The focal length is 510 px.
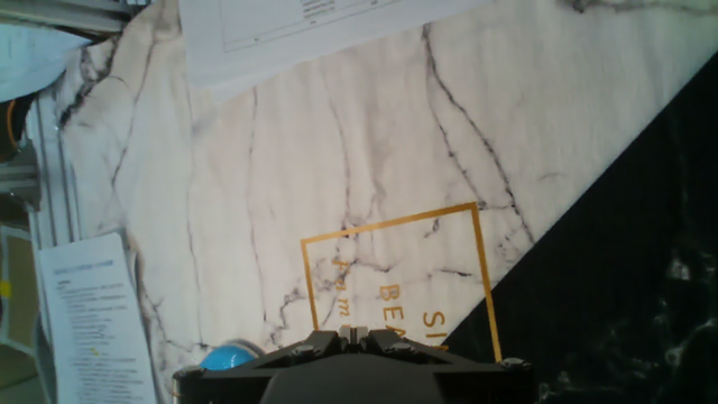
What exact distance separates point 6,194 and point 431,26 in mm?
513

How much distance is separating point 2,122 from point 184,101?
0.835 ft

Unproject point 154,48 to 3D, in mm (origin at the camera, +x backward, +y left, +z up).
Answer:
(-498, 204, 145)

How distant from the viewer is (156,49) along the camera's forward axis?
1.632 ft

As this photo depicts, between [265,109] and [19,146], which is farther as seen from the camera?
[19,146]

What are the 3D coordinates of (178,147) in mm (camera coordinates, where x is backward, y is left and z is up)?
(-497, 179, 48)

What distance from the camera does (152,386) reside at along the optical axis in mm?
513

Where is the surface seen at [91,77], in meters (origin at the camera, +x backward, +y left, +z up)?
(-0.531, 0.283, 0.124)

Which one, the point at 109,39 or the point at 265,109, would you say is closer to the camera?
the point at 265,109

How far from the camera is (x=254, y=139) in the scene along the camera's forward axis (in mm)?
459

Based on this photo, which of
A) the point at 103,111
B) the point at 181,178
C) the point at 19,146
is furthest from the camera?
the point at 19,146

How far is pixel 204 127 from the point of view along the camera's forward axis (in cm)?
48.4

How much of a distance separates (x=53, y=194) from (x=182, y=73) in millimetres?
218

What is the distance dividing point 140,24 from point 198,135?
0.127 m

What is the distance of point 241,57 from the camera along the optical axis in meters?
0.463

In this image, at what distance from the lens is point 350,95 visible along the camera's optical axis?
0.417 metres

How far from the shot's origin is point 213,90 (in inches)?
18.79

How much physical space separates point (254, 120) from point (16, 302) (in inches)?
15.23

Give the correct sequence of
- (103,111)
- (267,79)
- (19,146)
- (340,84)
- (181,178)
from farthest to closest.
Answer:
(19,146) > (103,111) > (181,178) > (267,79) > (340,84)

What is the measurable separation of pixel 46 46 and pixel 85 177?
14.8 cm

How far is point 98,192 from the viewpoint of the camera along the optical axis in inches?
21.27

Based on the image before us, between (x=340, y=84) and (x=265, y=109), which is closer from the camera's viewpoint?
(x=340, y=84)

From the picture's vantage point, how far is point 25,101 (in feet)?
1.876
